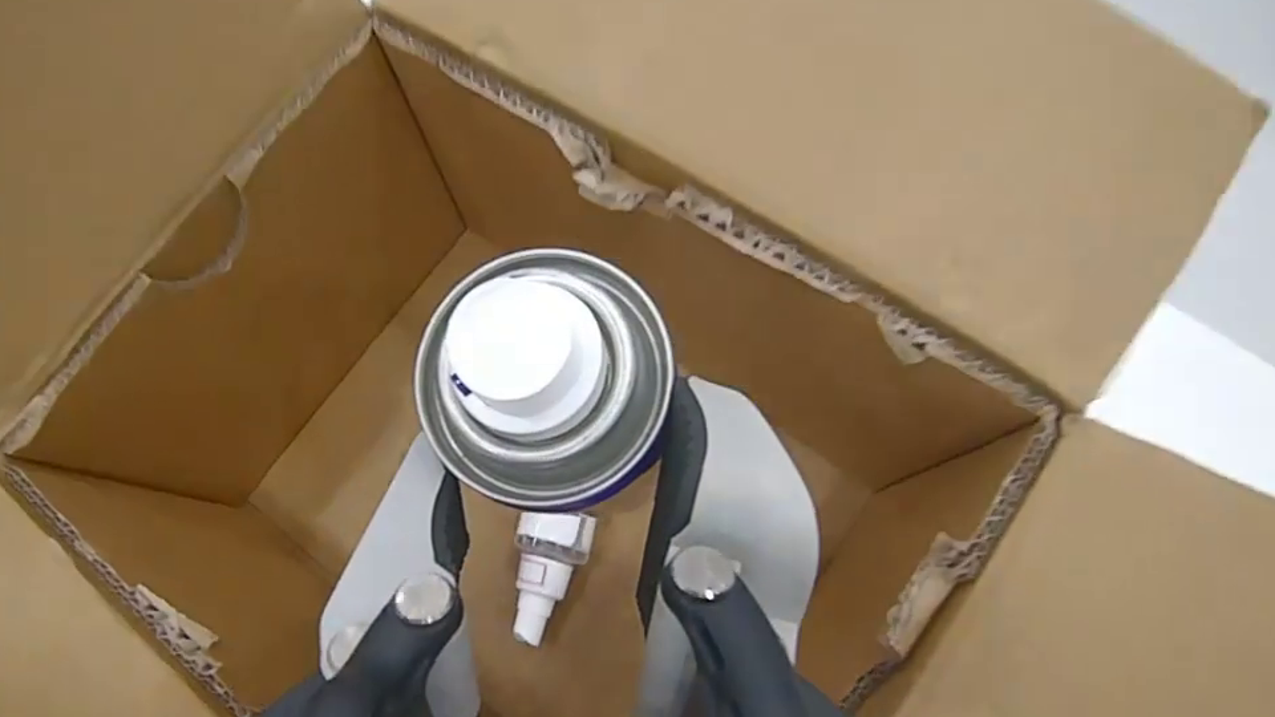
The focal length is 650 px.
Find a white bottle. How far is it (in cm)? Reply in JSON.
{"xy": [555, 545], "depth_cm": 31.8}
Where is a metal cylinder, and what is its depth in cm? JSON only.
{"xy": [526, 462], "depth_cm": 10.0}
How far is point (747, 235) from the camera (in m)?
0.225
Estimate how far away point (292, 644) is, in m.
0.257
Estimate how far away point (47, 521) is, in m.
0.224
